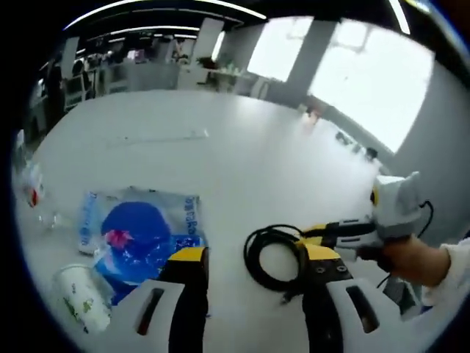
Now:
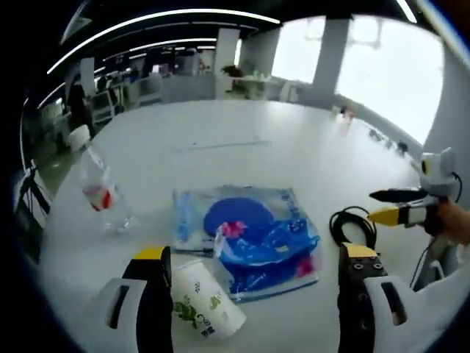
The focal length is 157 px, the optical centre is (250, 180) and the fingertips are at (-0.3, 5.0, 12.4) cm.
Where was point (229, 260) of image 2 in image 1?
[105, 271]
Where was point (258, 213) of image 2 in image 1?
[154, 223]
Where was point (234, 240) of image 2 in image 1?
[120, 250]
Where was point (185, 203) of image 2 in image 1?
[92, 204]
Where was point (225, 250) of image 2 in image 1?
[106, 260]
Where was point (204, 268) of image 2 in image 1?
[84, 273]
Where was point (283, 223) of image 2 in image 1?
[172, 240]
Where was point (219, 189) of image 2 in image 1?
[124, 191]
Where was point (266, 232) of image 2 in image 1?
[152, 246]
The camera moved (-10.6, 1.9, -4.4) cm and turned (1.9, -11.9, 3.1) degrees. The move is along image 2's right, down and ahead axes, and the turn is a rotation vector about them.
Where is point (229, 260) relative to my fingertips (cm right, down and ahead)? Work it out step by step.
Match in image 1: (105, 271)
Lens distortion: too large to triangulate
Depth ≈ 15.9 cm
Right of the camera ≈ -2.4 cm
Down from the camera ≈ 9.0 cm
Offset = (right, down, depth) − fingertips = (-2.4, 9.0, 15.9) − (-0.3, 5.0, 12.4) = (-2.1, 4.0, 3.5) cm
Between the fingers? no
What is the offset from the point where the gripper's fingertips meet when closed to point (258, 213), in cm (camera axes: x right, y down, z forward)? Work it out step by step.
Match in image 1: (154, 223)
Lens distortion: too large to triangulate
Depth ≈ 25.3 cm
Right of the camera = (x − centre x) × depth / focal length = (258 − 250) × 25.3 / 157 = 1.3 cm
Down from the camera = (y − centre y) × depth / focal length = (213 − 180) × 25.3 / 157 = 5.3 cm
Offset = (right, down, depth) − fingertips = (1.3, 5.3, 25.3) − (-0.3, 5.0, 12.4) = (1.6, 0.3, 12.9) cm
Between the fingers? no
